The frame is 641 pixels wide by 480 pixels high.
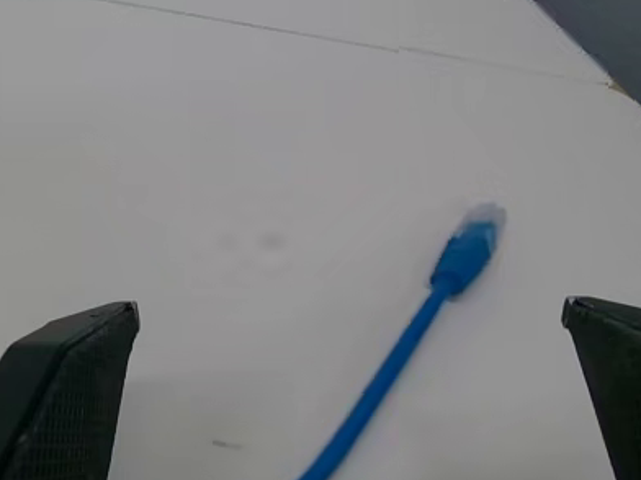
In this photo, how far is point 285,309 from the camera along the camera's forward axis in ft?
0.516

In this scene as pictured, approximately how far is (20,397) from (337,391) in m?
0.088

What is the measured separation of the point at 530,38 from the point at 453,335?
254mm

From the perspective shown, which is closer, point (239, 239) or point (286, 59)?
point (239, 239)

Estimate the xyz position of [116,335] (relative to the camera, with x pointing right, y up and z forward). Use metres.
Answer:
(-0.029, -0.014, 0.090)

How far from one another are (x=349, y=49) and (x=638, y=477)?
234 mm

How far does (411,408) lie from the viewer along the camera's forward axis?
0.145 metres

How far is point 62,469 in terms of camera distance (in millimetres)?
69

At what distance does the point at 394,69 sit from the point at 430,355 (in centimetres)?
16.1

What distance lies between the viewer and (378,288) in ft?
0.565

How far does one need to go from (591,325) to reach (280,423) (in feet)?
0.214

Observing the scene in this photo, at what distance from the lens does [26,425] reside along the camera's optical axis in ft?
0.203

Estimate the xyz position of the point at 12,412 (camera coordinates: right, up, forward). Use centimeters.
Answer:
(-3.1, -1.7, 6.3)

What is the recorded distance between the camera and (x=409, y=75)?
0.283 meters

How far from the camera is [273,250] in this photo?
17.2cm

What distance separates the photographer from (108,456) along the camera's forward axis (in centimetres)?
8.5

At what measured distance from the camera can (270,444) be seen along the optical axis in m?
0.128

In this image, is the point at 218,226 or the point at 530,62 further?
the point at 530,62

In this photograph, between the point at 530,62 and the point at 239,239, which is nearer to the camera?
the point at 239,239

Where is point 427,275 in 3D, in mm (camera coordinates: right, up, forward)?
(30, -10, 182)

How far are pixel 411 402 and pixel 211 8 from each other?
0.198m
